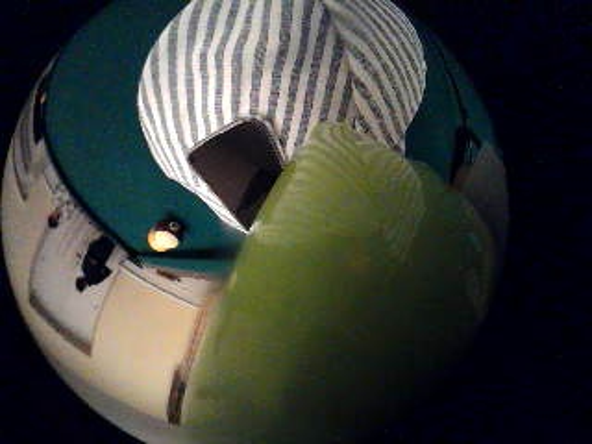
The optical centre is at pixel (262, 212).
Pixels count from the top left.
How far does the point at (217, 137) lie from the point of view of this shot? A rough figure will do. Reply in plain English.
It's roughly 4 inches from the lens.
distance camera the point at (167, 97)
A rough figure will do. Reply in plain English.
Maybe 3 inches.
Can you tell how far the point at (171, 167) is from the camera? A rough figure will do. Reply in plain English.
5 inches or so.
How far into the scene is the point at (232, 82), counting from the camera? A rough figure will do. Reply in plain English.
3 inches or so.
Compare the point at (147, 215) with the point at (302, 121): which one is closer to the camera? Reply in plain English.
The point at (302, 121) is closer to the camera.
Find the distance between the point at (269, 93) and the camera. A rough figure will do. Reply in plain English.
Maybe 3 inches.
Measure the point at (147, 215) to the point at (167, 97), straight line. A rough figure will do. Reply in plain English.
Around 12 inches, point to point.
